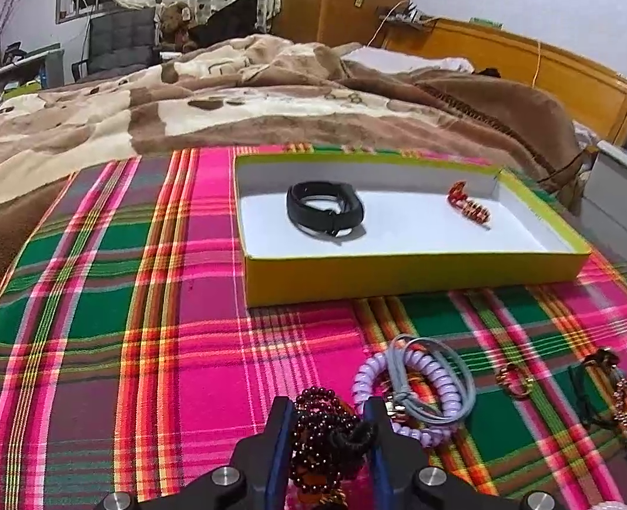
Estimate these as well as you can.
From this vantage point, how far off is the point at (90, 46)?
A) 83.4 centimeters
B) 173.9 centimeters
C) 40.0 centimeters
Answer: B)
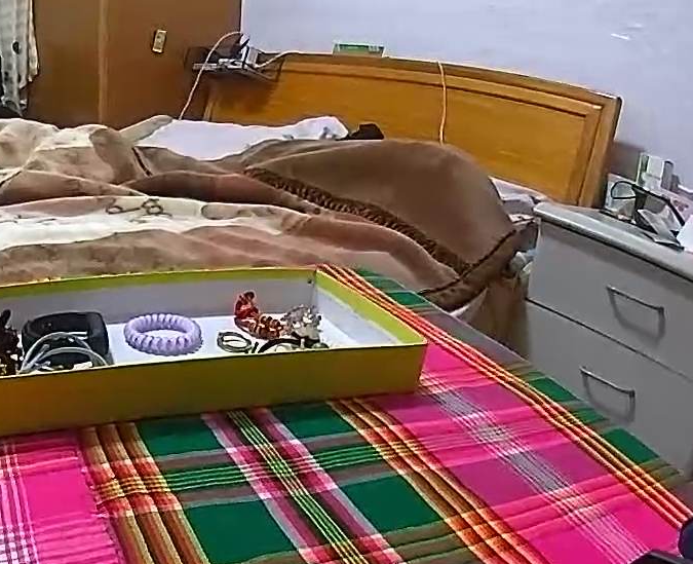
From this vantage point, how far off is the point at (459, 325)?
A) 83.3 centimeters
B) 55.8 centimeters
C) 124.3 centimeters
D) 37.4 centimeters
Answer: B)
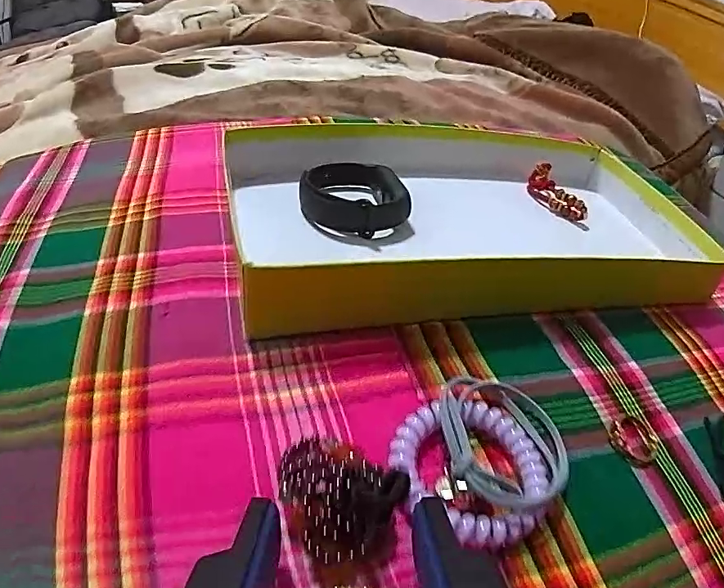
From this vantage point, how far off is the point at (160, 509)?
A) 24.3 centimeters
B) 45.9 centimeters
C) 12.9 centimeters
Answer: C)
